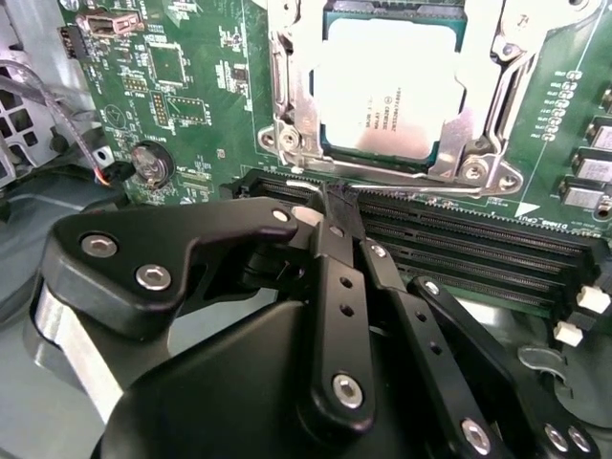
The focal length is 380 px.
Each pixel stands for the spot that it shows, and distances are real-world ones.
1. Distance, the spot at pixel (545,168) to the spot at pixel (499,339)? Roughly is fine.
About 78 mm.
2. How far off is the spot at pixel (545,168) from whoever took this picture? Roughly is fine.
I'd estimate 126 mm.
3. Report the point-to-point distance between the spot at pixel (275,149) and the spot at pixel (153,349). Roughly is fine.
Around 109 mm.
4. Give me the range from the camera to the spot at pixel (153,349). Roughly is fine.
67 mm from the camera.
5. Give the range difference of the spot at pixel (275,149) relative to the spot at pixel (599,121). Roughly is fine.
It's 50 mm deeper.
